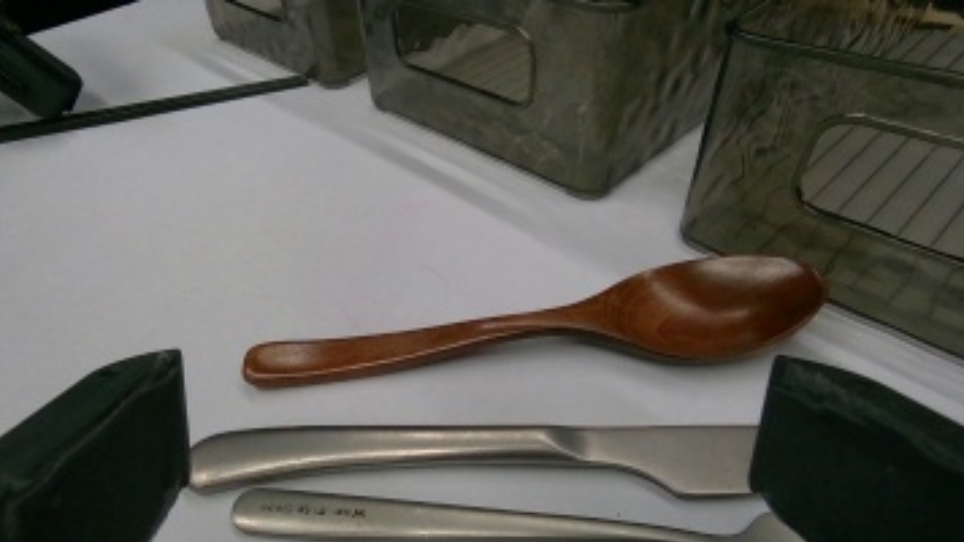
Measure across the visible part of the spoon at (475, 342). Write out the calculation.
Actual size ≈ 17.9 cm
Edge pixels: (244, 376), (823, 293)
Apparent size = √((823 − 244)² + (376 − 293)²) = 585 px
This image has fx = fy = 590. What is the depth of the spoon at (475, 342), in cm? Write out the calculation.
Depth = focal length × actual size / apparent size = 590 × 17.9 / 585 = 18.1 cm
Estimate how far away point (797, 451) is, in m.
0.079
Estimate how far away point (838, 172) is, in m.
0.234
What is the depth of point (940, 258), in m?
0.160
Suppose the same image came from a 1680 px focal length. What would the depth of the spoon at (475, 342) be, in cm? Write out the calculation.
Depth = focal length × actual size / apparent size = 1680 × 17.9 / 585 = 51.4 cm
